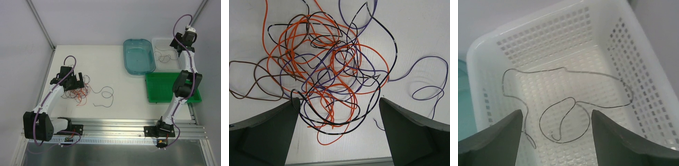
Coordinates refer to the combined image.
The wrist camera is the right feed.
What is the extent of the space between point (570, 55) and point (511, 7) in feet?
0.480

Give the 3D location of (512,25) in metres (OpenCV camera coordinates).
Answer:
(-0.092, -0.093, 0.299)

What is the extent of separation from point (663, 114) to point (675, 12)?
13.0cm

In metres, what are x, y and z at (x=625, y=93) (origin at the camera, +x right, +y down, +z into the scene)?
(0.101, 0.019, 0.332)

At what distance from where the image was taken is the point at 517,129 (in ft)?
0.410

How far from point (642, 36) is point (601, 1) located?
87 millimetres

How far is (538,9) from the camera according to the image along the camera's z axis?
297 mm

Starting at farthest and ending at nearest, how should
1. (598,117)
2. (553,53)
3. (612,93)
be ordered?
(553,53) > (612,93) > (598,117)

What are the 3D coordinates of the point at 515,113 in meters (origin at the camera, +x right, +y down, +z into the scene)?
(-0.039, 0.022, 0.132)

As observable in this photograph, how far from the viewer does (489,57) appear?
30.9cm

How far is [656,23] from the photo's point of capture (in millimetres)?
289

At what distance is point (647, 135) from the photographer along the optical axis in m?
0.299

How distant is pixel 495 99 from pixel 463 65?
9.5 centimetres

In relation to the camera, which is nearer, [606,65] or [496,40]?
[496,40]

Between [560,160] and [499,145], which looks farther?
[560,160]

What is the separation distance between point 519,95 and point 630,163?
0.314m

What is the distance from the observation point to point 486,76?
0.974 feet

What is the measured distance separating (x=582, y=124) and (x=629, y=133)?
0.789 ft

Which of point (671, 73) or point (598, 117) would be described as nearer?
point (598, 117)

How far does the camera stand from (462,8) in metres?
0.246

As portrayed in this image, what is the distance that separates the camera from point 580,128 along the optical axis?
1.087 feet

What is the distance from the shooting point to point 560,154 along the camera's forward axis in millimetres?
322

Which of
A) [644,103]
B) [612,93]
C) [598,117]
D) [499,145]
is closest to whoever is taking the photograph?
[499,145]
